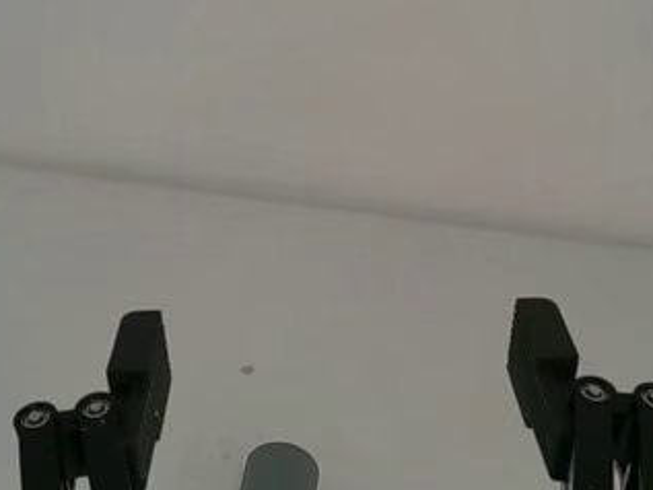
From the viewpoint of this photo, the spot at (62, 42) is 500mm away.
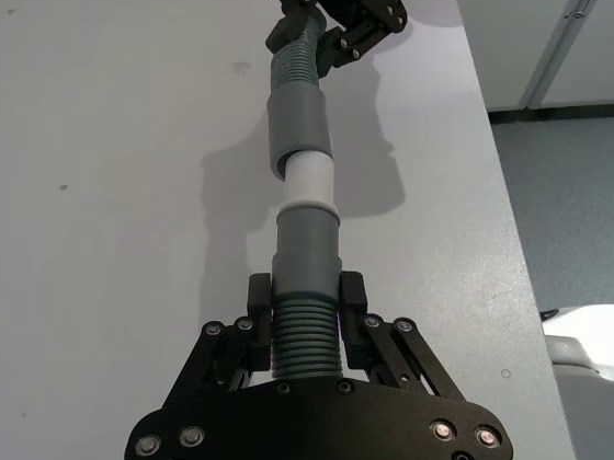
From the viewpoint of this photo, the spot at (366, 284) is 258mm away.
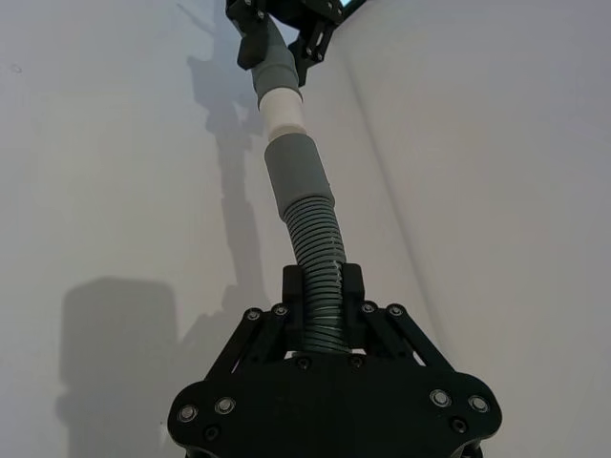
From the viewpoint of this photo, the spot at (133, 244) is 197mm away.
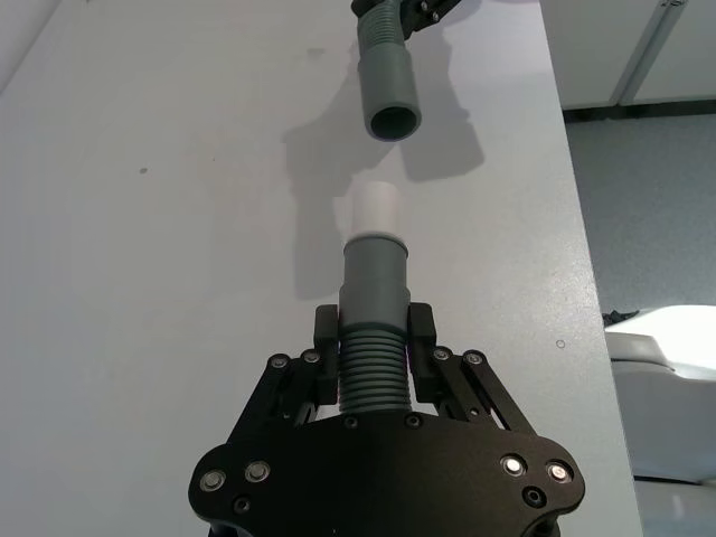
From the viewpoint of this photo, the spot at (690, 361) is 637mm away.
